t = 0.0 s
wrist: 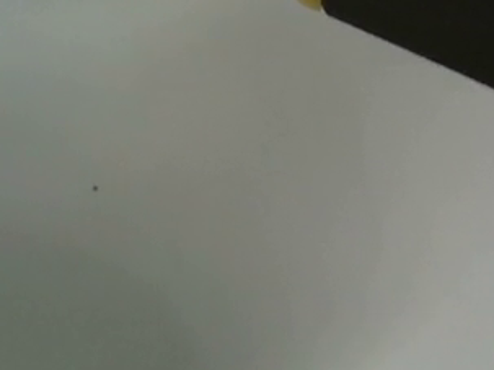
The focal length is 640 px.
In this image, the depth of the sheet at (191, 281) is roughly 0.12 m.
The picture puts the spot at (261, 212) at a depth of 0.13 m.
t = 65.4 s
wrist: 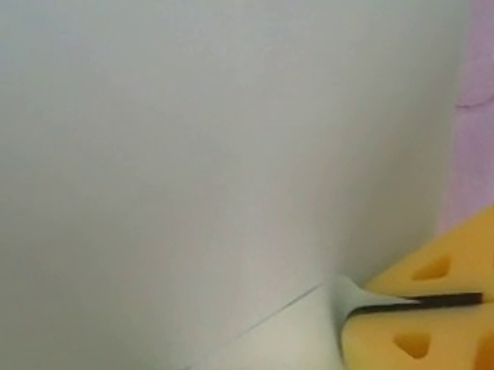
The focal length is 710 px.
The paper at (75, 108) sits 0.07 m from the camera.
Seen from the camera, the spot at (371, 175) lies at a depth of 0.11 m.
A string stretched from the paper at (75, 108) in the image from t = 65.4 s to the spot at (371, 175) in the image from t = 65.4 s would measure 0.05 m.
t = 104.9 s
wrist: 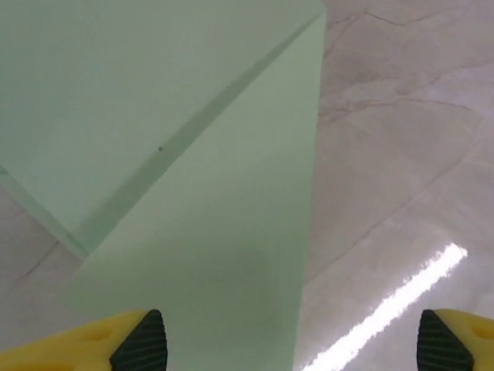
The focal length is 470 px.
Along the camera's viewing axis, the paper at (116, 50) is 0.12 m out.
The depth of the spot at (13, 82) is 0.12 m.
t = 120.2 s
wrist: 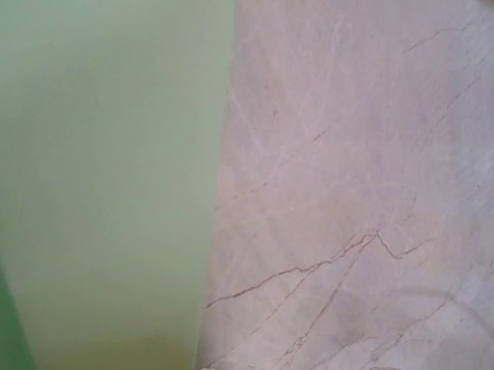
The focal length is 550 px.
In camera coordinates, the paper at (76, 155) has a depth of 0.06 m.
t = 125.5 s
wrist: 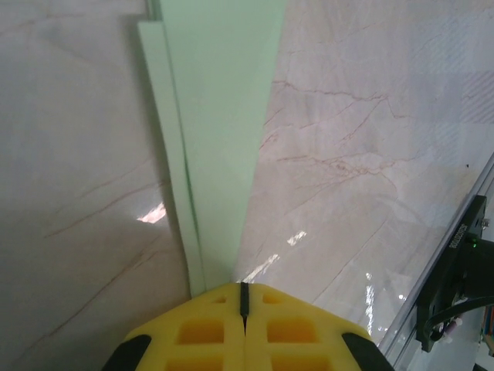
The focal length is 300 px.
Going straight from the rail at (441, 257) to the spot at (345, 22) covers 0.26 m.
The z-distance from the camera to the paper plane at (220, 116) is 0.08 m.
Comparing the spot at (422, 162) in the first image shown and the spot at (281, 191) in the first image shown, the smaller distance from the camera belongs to the spot at (281, 191) in the first image shown.
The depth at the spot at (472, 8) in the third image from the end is 0.18 m.
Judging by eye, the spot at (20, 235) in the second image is 0.07 m from the camera.
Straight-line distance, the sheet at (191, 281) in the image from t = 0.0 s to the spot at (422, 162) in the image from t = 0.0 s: 0.07 m.
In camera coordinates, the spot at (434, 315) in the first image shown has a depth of 0.15 m.
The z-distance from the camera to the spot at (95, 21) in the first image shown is 0.11 m.
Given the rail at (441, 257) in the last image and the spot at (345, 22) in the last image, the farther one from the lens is the rail at (441, 257) in the last image.
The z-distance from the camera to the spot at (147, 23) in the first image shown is 0.12 m.
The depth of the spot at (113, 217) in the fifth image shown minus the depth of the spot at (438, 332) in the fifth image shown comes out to -0.22 m.
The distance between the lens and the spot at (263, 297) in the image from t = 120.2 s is 0.10 m.
